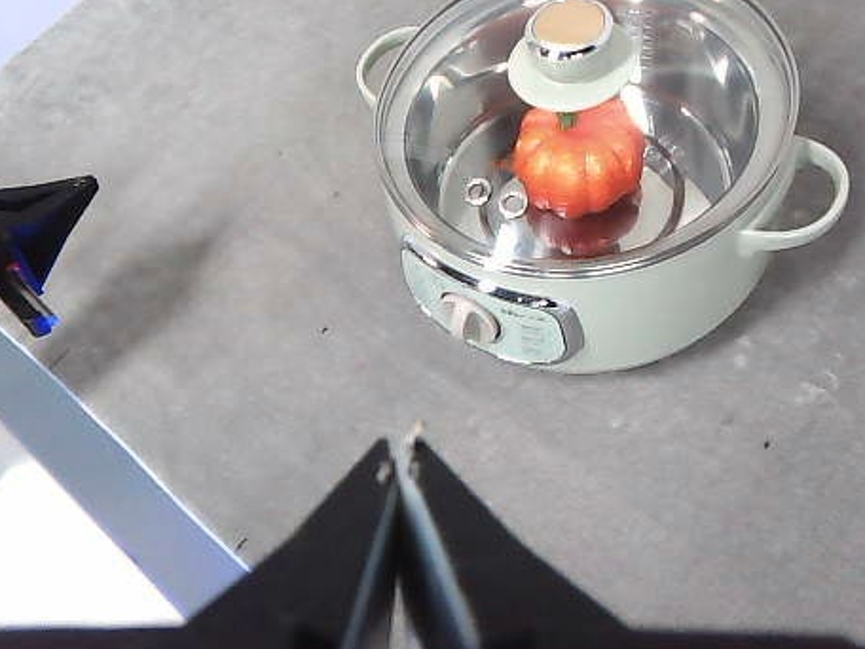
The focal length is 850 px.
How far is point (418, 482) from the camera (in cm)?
11.2
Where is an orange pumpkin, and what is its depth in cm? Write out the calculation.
Pixel: (577, 166)
Edge pixels: (513, 168), (641, 152)
Apparent size = √((641 − 513)² + (168 − 152)²) = 129 px
Actual size ≈ 7.9 cm
Distance = focal length × actual size ÷ apparent size = 850 × 7.9 ÷ 129 = 52.1 cm
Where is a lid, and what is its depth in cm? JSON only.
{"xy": [664, 74], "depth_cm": 54.3}
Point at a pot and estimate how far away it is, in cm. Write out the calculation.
Pixel: (609, 289)
Edge pixels: (400, 252), (794, 65)
Apparent size = √((794 − 400)² + (252 − 65)²) = 436 px
Actual size ≈ 23.9 cm
Distance = focal length × actual size ÷ apparent size = 850 × 23.9 ÷ 436 = 46.6 cm
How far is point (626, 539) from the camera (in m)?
0.498
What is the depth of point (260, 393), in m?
0.600
